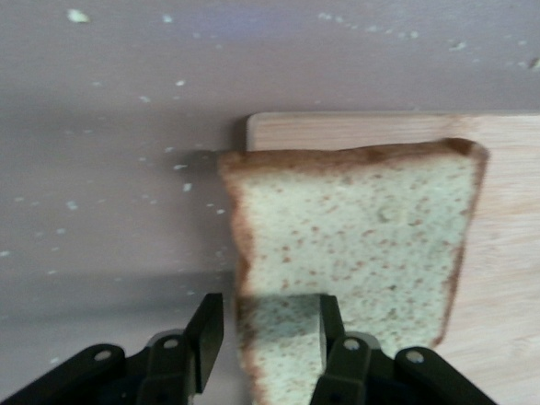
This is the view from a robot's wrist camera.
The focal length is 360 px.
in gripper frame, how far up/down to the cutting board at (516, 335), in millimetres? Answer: down by 47
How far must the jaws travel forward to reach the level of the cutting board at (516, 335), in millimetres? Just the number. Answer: 62
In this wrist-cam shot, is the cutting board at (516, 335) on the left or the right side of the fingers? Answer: right
